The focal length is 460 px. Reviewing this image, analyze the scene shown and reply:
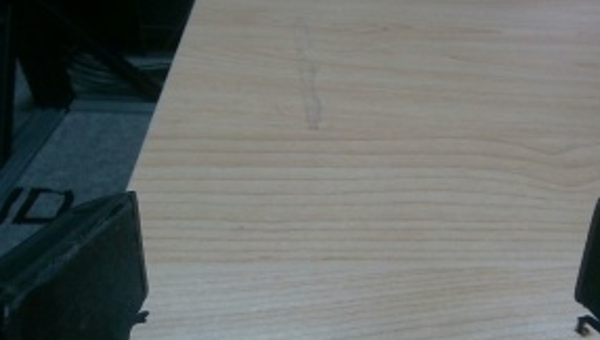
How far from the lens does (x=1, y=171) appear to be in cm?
110.7

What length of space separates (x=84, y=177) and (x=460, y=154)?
1.066 m

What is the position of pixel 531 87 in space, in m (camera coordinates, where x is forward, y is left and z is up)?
(0.285, -0.147, 0.052)

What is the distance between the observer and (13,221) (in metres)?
0.986

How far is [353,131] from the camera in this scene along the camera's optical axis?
0.236m

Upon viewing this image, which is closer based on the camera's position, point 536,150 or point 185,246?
point 185,246

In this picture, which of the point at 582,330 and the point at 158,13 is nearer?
the point at 582,330

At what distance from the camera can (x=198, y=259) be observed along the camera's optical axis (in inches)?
6.51

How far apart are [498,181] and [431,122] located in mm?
54

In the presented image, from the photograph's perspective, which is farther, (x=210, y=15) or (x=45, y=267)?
(x=210, y=15)

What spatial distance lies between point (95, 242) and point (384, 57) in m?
0.266

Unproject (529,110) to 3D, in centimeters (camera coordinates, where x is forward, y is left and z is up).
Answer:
(26.3, -13.5, 3.5)

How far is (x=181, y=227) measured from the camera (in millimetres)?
177

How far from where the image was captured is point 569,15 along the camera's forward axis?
0.397 m

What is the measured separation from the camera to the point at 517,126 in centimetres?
24.7

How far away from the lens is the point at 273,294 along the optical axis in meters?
0.154

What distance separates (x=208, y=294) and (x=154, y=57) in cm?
139.2

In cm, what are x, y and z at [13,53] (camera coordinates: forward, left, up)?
(115.4, 69.7, 28.3)

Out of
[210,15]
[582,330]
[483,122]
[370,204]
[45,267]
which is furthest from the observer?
[210,15]

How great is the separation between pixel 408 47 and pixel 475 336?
0.758 feet

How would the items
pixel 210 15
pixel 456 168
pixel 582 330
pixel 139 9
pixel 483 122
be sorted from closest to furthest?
pixel 582 330, pixel 456 168, pixel 483 122, pixel 210 15, pixel 139 9

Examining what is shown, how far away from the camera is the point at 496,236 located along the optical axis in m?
0.180

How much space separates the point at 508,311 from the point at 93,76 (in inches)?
55.58
